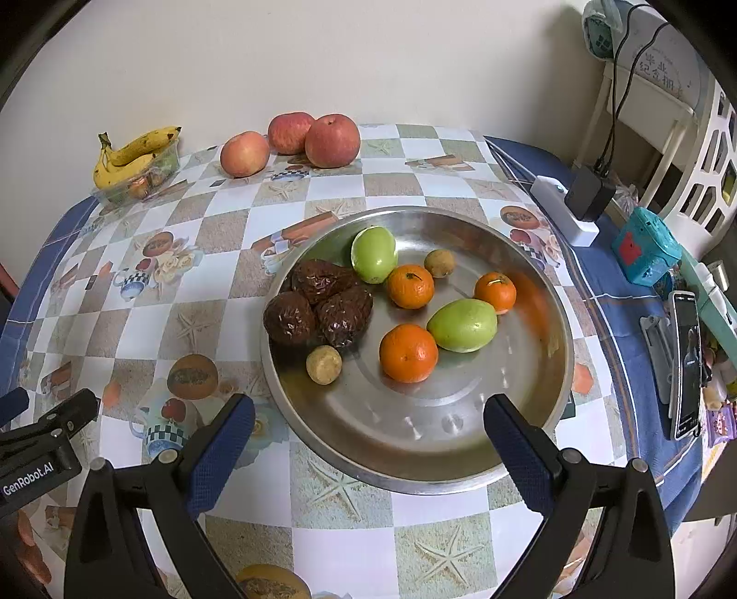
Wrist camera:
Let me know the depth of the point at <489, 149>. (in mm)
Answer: 397 millimetres.
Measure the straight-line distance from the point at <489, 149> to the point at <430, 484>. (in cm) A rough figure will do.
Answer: 50 centimetres.
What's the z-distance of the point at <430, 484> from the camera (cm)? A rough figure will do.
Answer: 13 centimetres.
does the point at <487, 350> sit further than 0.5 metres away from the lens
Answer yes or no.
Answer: No.
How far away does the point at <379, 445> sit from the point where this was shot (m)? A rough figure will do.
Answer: 0.17 metres.
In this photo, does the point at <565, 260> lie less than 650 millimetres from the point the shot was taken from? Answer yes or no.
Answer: Yes.
